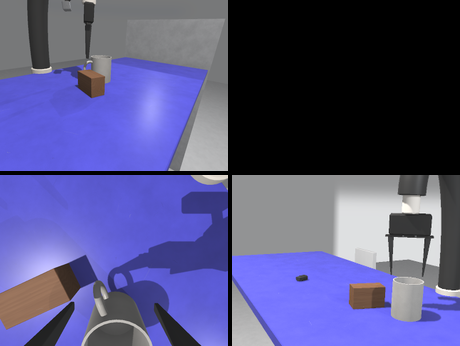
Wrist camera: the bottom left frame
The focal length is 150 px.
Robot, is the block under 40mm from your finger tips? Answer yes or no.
no
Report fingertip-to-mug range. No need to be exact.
22mm
